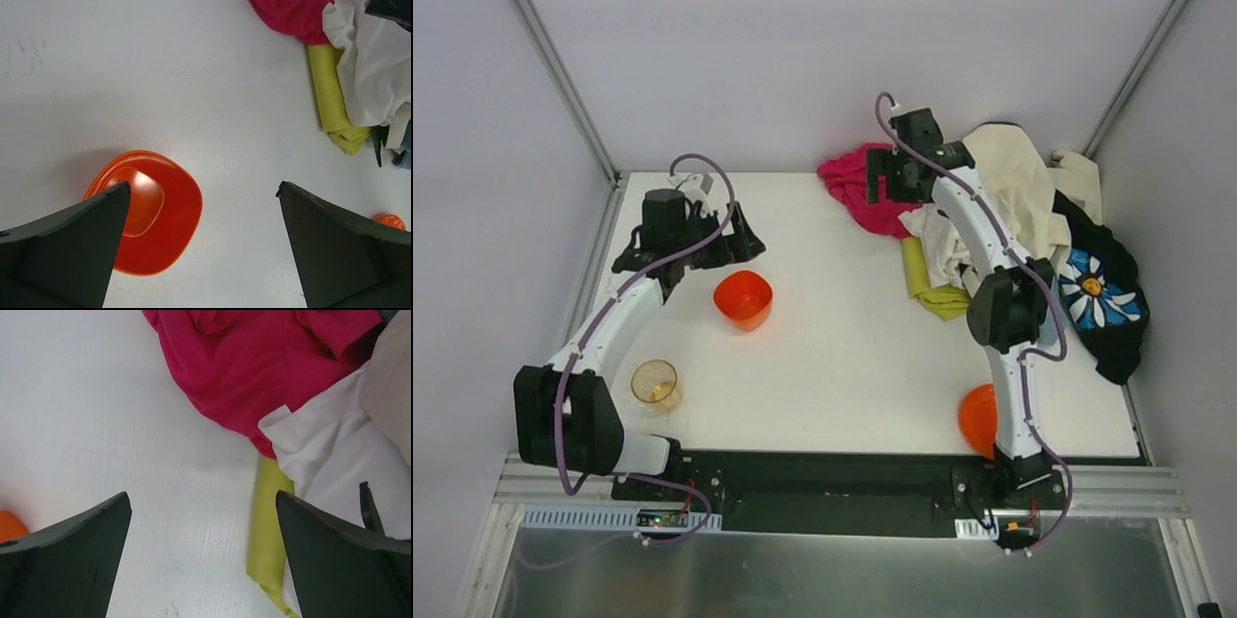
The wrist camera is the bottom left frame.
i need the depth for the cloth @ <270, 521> 11.2in
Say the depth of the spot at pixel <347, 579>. 3.0in
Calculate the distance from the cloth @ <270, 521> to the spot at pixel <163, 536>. 5.6in
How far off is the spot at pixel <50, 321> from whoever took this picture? 11.9in
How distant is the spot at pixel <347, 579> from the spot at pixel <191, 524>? 10.3in
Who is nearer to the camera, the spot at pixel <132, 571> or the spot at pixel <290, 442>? the spot at pixel <290, 442>
